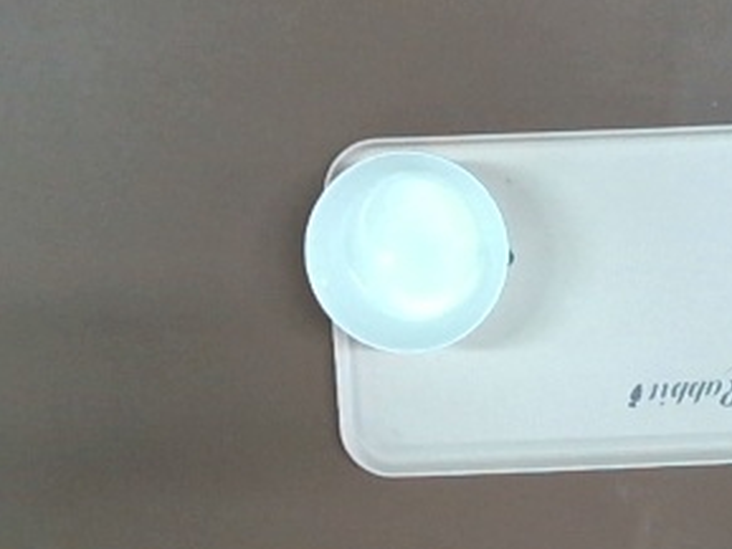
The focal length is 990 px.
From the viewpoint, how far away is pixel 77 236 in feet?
2.149

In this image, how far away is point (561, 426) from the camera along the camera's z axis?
633mm

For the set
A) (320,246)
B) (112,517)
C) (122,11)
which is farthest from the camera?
(112,517)

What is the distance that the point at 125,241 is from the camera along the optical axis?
65.2cm

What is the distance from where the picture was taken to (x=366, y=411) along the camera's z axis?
0.647 m

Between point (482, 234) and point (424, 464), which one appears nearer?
point (482, 234)

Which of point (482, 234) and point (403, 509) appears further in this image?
point (403, 509)

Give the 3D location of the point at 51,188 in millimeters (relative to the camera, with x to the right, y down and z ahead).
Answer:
(-197, -55, 652)

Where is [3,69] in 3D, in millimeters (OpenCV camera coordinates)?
(-224, -129, 645)

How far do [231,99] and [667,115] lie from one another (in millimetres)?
273

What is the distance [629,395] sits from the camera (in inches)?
24.61

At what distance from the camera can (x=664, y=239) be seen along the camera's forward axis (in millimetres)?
608

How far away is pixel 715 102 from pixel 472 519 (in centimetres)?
31.4

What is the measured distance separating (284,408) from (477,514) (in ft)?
0.477

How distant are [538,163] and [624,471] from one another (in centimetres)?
21.1

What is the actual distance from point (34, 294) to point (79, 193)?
0.073 metres

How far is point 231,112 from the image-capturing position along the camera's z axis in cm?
63.2

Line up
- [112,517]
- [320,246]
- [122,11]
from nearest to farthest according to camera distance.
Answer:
[320,246], [122,11], [112,517]

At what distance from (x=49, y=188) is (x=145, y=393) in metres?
0.145

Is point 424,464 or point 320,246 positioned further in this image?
point 424,464

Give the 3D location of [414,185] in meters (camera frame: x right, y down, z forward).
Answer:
(0.031, -0.054, 0.602)

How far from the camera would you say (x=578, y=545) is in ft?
2.114

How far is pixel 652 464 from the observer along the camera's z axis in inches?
24.77
